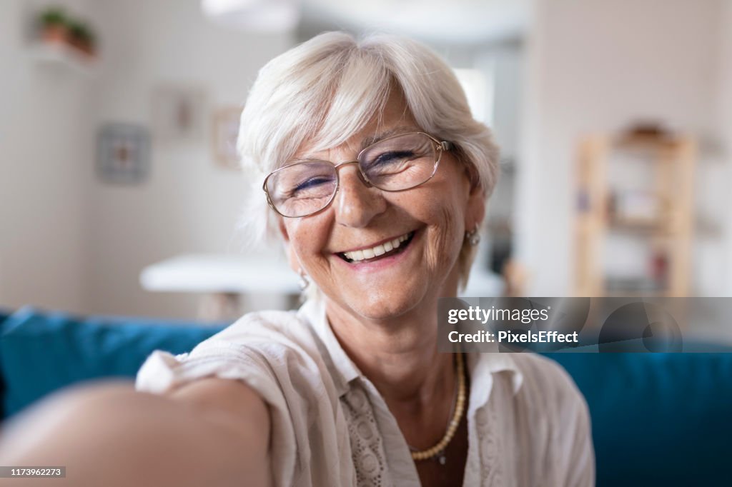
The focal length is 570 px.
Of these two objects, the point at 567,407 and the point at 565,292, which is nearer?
the point at 567,407

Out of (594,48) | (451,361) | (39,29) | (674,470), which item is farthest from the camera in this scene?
(594,48)

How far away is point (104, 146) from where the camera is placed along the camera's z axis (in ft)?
13.0

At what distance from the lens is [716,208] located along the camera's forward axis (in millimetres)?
3518

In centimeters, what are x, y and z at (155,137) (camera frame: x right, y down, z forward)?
(-150, -76, 405)

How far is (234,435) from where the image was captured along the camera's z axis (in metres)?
0.35

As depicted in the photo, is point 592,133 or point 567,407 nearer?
point 567,407

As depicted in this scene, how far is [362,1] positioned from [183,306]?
2646mm

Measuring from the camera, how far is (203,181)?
13.5ft

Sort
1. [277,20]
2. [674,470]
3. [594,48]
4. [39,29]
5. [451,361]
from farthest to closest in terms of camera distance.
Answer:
[594,48]
[39,29]
[277,20]
[674,470]
[451,361]

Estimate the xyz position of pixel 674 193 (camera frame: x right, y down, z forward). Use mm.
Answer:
(1906, -311, 3514)

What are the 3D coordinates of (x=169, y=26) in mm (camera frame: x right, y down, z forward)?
(-1384, -1525, 3996)

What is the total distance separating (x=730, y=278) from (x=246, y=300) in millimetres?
2994

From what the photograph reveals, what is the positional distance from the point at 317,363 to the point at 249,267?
214cm

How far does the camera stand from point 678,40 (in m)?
3.61

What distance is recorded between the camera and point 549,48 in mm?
3646

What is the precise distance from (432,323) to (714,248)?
3.58 metres

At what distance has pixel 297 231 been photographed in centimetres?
53

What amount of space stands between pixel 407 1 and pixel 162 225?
8.12 ft

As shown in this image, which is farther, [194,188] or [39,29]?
[194,188]

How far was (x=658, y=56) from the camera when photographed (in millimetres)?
3625

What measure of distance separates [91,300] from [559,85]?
11.4 ft

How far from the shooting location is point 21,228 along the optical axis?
3.04 metres
